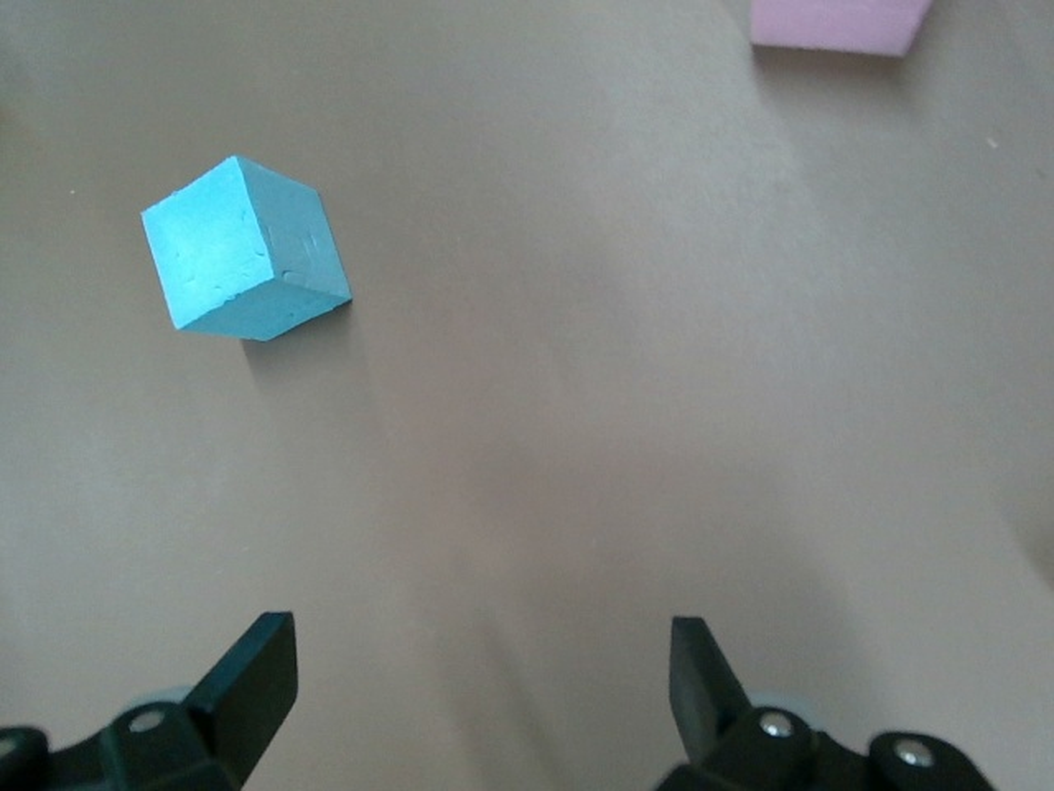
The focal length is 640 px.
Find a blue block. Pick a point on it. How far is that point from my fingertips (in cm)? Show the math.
Where the fingertips would meet: at (489, 630), depth ~ 16.4 cm
Blue block: at (242, 248), depth ~ 27.9 cm
Forward = object depth - fingertip depth = 27.9 - 16.4 = 11.5 cm
Right of the fingertips ~ -11.6 cm
Down from the fingertips ~ -12.6 cm
Straight-line distance = sqrt(forward**2 + right**2 + down**2) = sqrt(11.5**2 + (-11.6)**2 + (-12.6)**2) = 20.6 cm
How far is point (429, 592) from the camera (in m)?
0.314
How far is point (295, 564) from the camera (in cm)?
33.9
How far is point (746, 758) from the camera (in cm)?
9.6
